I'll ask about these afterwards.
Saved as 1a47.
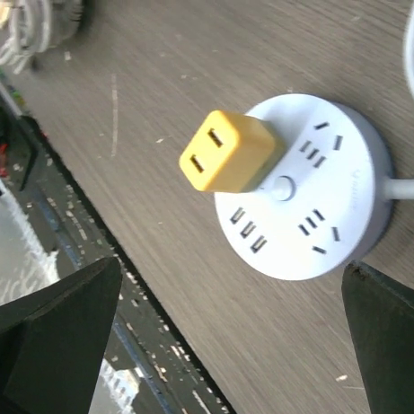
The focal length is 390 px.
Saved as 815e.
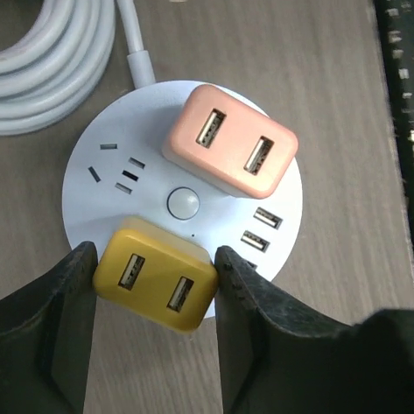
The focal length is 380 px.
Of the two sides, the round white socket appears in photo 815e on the left.
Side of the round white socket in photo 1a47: right.
